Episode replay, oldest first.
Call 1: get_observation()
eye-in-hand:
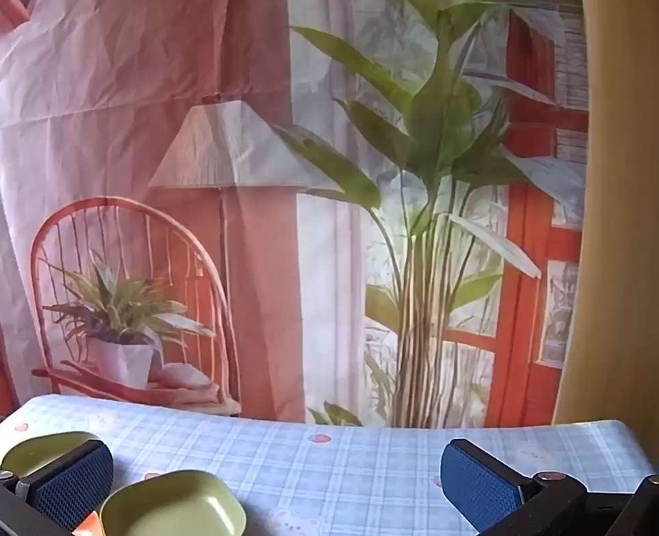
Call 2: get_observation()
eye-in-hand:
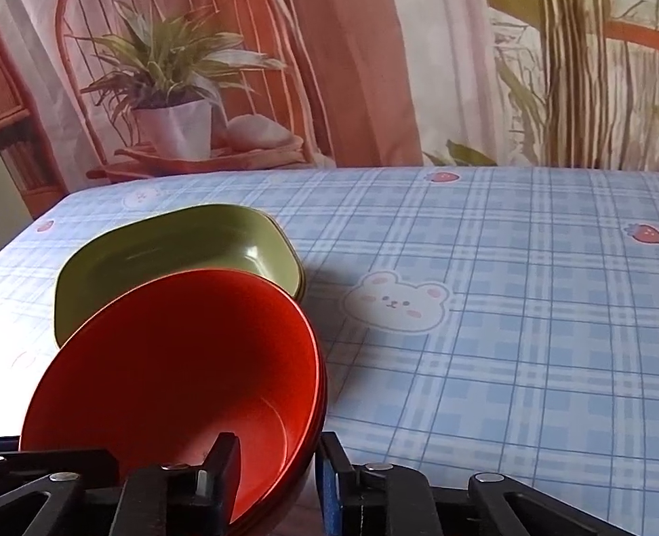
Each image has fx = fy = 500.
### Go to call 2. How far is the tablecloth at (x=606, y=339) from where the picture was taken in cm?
~25.4 cm.

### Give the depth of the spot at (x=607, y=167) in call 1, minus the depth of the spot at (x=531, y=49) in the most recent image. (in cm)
18.4 cm.

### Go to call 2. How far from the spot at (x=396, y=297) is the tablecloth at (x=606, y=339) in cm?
~13.4 cm.

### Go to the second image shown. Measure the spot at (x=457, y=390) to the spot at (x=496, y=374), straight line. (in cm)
~2.4 cm.

